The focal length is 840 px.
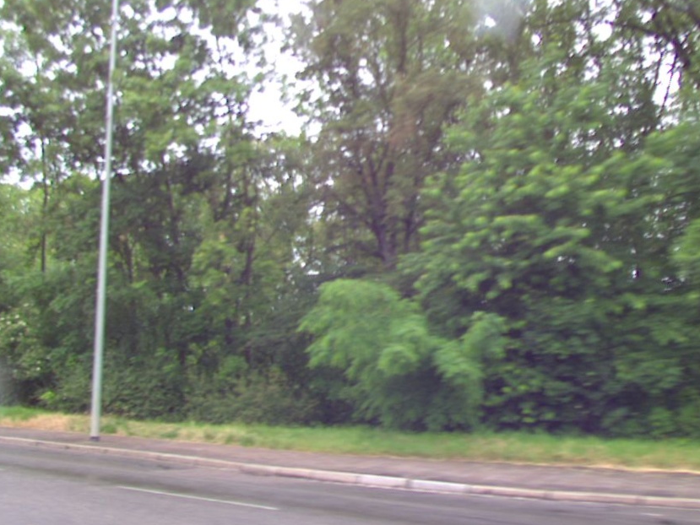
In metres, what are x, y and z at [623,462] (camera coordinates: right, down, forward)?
(4.55, 3.21, 13.62)

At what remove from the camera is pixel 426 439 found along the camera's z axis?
51.4 feet

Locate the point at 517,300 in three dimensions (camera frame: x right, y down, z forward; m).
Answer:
(3.42, 0.76, 17.05)

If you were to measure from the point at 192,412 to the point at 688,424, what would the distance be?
1373 cm

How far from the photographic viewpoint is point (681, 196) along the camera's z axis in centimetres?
1509

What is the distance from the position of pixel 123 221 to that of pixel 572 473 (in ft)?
45.1

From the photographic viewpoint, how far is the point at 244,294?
2269 centimetres

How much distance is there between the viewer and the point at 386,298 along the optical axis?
1621 cm

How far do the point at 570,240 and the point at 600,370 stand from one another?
2497 mm

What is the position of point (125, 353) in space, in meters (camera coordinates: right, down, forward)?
(-6.60, 2.63, 24.84)

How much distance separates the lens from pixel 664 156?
15.4 m

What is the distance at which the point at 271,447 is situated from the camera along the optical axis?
16.8 metres

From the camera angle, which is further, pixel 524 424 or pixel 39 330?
pixel 39 330

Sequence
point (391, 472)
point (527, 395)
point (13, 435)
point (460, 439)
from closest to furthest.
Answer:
point (391, 472), point (460, 439), point (527, 395), point (13, 435)

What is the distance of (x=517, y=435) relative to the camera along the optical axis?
15.3 meters

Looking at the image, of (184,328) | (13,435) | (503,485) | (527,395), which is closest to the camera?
(503,485)

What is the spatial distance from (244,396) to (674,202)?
13.3m

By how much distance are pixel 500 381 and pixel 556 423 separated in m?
1.48

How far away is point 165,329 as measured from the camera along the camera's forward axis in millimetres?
23921

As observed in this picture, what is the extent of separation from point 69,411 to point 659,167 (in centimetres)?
1952

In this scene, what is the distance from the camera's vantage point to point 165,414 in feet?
77.7

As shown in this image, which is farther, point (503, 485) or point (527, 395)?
point (527, 395)

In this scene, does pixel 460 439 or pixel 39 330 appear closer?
pixel 460 439
